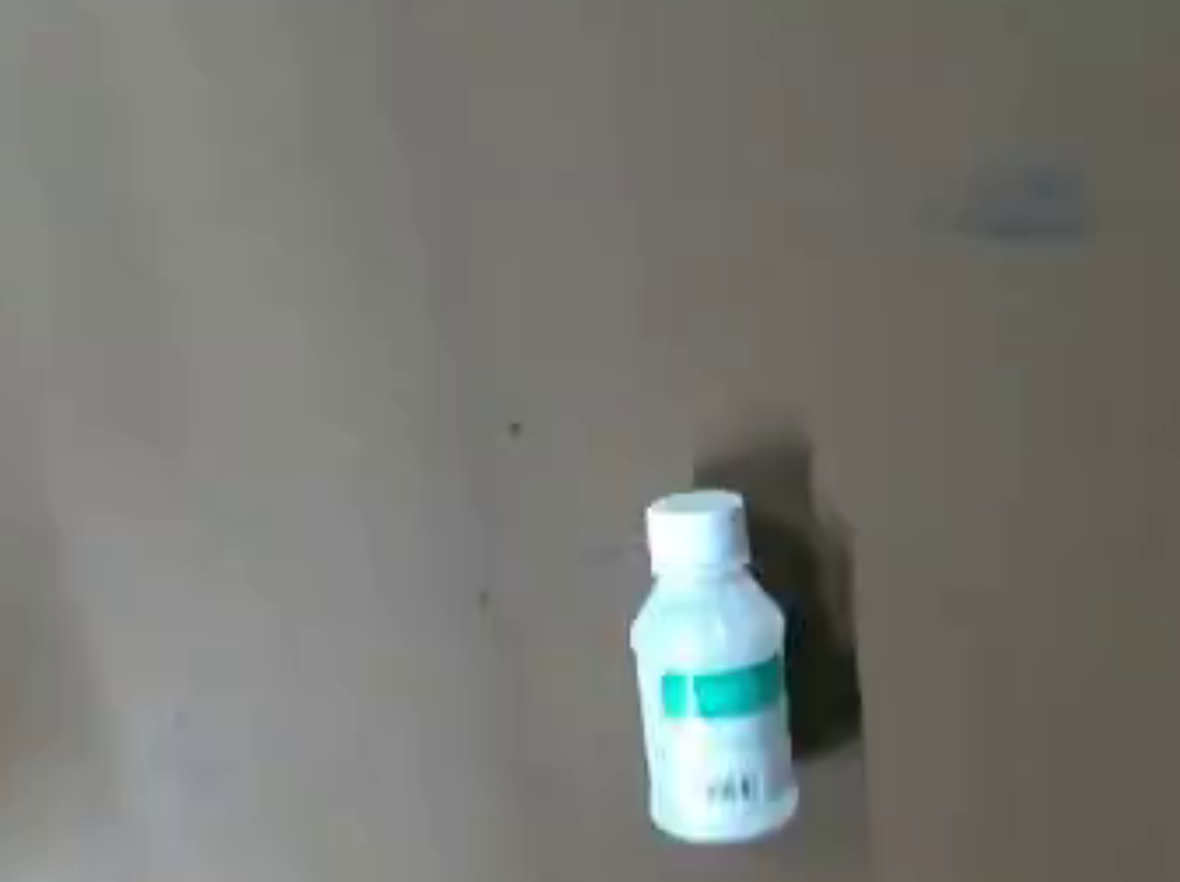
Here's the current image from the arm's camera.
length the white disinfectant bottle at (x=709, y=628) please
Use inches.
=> approx. 4.1in
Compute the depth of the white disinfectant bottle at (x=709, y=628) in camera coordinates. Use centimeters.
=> approx. 38.9cm
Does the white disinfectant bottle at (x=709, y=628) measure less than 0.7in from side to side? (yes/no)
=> no
